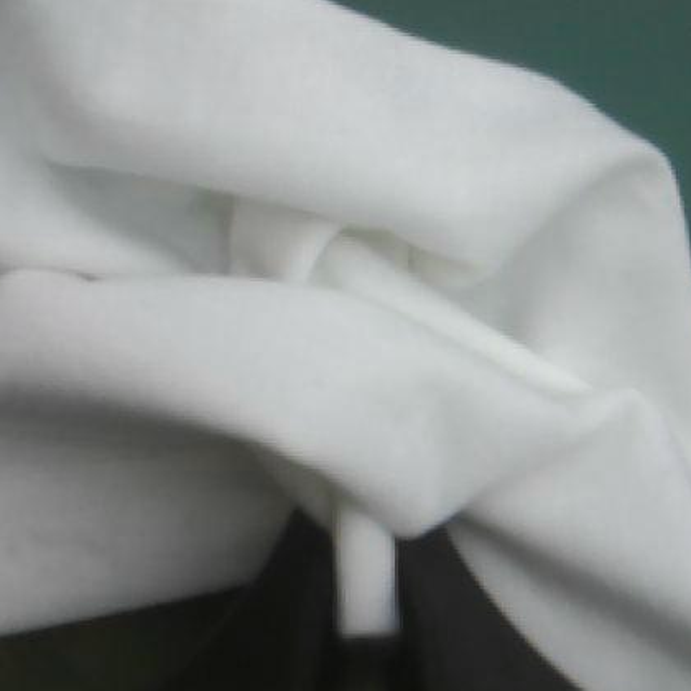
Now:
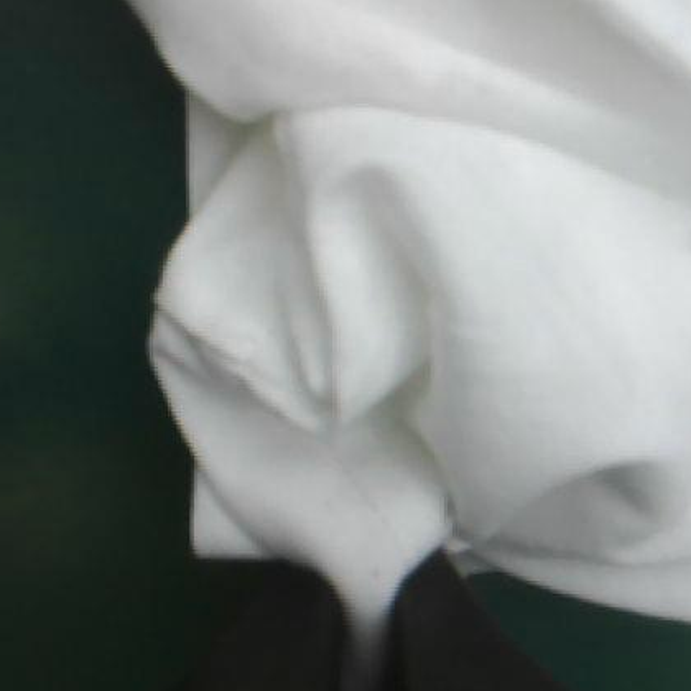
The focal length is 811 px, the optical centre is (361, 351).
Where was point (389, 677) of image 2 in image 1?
on the gripper
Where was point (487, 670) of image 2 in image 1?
on the gripper
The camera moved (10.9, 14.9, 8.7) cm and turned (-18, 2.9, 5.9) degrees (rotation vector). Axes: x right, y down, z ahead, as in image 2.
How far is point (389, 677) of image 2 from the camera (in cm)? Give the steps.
Match in image 1: it moves with the camera, so can't triangulate
Depth ~ 9.3 cm
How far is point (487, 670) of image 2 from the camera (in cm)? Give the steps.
Match in image 1: it moves with the camera, so can't triangulate
Depth ~ 7.6 cm
